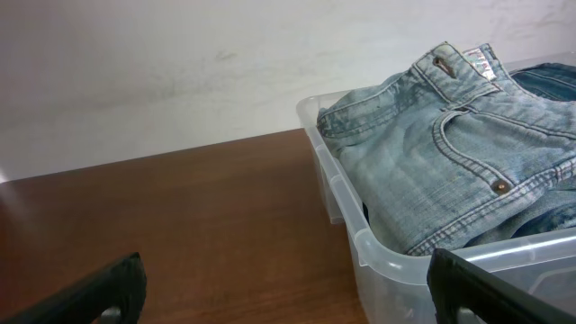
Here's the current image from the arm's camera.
Before grasping the container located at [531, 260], should you move the gripper right?
yes
